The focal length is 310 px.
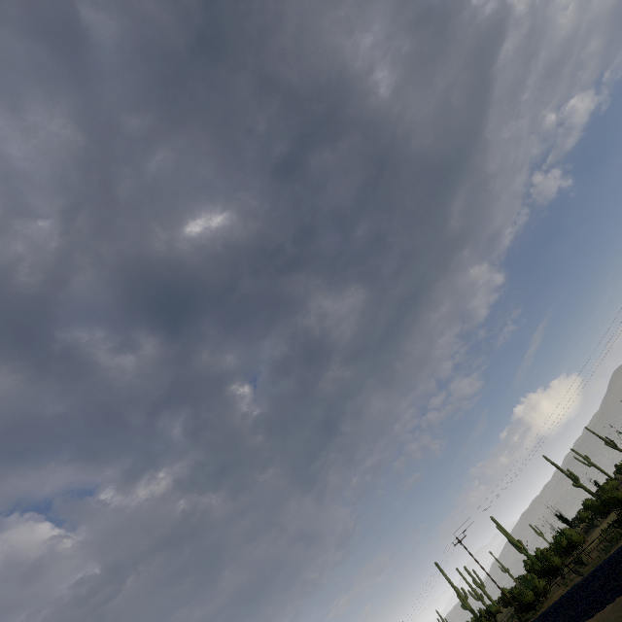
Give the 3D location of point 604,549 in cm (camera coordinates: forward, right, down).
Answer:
(2358, 2222, 1809)

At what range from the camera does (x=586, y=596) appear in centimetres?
1942

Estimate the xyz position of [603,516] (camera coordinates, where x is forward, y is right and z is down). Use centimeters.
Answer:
(3547, 3331, 2344)

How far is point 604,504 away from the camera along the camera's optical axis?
35.8 metres

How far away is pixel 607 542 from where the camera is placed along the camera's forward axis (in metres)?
25.0

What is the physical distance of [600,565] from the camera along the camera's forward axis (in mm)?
22406

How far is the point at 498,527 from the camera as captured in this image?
4884cm

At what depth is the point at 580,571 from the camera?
2442 centimetres

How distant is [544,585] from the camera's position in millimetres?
29484

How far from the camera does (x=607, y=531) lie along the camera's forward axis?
27266mm

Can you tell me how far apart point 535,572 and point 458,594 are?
22.1 meters

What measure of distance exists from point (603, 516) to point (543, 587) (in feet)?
42.5

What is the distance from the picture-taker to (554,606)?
24484mm

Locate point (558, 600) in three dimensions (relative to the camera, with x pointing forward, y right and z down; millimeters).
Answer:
(25141, 19995, 23373)
